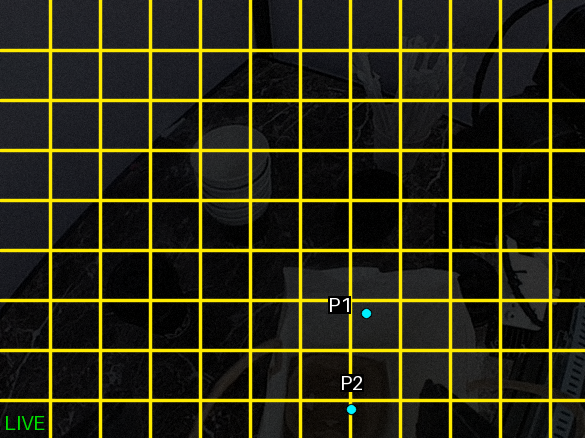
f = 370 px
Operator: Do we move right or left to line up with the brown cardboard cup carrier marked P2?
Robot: right
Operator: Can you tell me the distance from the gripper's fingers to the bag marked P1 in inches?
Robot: 7.3 inches
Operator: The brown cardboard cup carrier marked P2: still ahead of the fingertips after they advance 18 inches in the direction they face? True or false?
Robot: false
